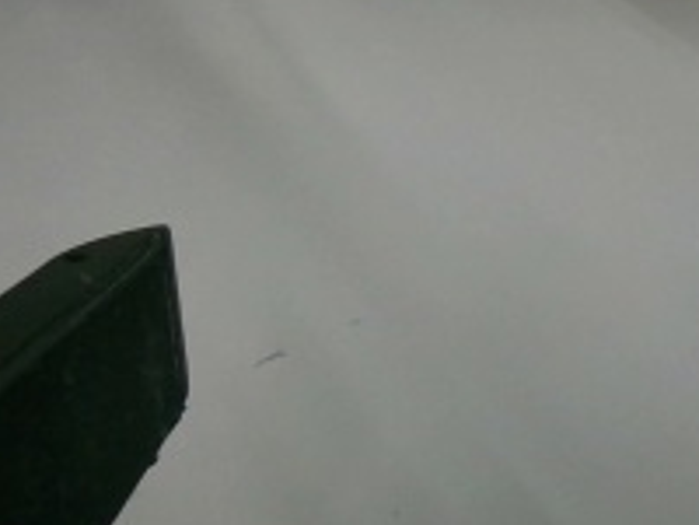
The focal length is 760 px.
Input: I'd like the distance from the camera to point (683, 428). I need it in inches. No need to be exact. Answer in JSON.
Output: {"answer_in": 6}
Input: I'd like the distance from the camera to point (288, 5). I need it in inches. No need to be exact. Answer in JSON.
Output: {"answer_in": 9}
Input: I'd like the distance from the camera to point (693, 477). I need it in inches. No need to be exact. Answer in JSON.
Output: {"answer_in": 6}
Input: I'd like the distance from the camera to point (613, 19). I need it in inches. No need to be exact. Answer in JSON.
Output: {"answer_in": 9}
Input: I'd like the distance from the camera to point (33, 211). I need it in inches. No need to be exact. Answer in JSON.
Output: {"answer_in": 8}
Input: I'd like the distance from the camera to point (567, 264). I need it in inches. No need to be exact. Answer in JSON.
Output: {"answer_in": 7}
